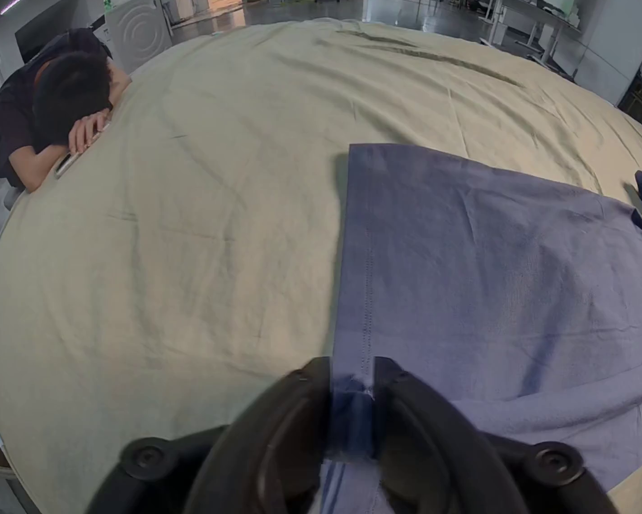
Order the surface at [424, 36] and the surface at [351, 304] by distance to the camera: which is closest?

The surface at [351, 304]

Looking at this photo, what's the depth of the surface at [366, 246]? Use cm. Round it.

17 centimeters

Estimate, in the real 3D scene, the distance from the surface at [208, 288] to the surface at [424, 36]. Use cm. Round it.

69 centimeters

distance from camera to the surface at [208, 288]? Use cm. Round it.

17 centimeters

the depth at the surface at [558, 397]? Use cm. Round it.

11 centimeters

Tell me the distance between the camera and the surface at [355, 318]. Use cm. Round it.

15 centimeters

